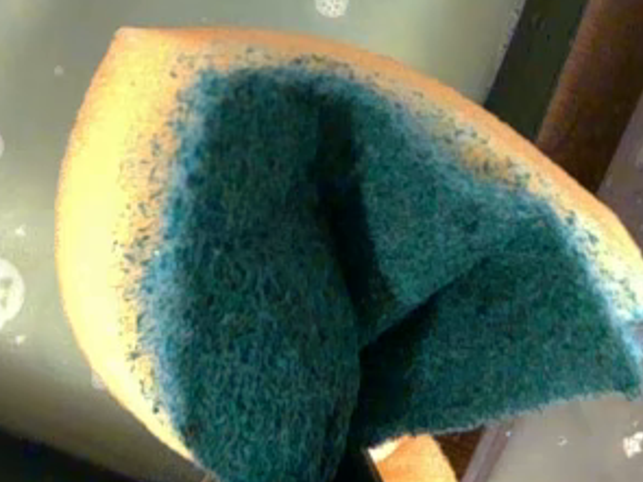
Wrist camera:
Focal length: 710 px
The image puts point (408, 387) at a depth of 3 inches.
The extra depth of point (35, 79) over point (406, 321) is 5 inches.
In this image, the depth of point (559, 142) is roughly 9 inches.
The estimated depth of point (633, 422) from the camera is 9 inches.
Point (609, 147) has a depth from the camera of 9 inches.
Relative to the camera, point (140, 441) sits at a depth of 8 inches.
